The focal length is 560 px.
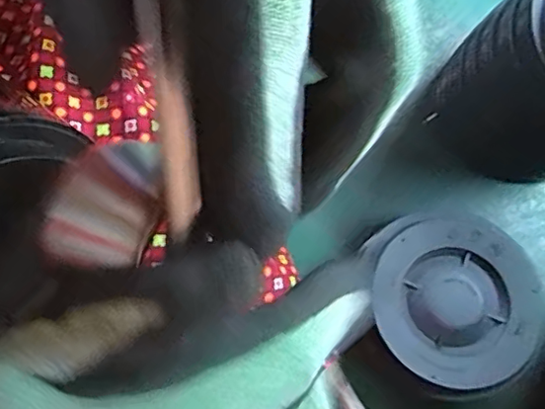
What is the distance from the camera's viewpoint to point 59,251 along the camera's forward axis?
179mm

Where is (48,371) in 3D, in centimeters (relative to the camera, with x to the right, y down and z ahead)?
(-5.5, 4.1, 13.3)

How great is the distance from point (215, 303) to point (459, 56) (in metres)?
0.361

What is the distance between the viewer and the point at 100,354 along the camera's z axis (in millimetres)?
131

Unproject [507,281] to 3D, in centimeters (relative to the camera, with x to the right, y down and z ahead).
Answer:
(15.2, 5.0, 40.1)

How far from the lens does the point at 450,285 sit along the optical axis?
0.400m

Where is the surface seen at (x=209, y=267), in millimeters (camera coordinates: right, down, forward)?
(-14, 14, 122)

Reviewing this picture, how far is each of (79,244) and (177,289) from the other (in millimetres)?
70

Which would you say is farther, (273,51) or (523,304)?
(523,304)

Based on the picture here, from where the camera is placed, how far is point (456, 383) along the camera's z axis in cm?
37.6

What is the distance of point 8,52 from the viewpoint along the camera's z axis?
12.26 inches

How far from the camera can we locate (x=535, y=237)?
457 millimetres

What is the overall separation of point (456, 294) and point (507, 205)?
102 mm

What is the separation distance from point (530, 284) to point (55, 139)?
32.5cm

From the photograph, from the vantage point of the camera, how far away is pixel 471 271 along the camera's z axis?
1.321 feet

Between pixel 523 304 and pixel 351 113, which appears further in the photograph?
pixel 523 304

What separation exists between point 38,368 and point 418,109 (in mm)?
385

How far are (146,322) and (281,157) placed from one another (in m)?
0.048

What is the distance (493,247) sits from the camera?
1.325 feet

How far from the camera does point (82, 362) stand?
13.2 centimetres
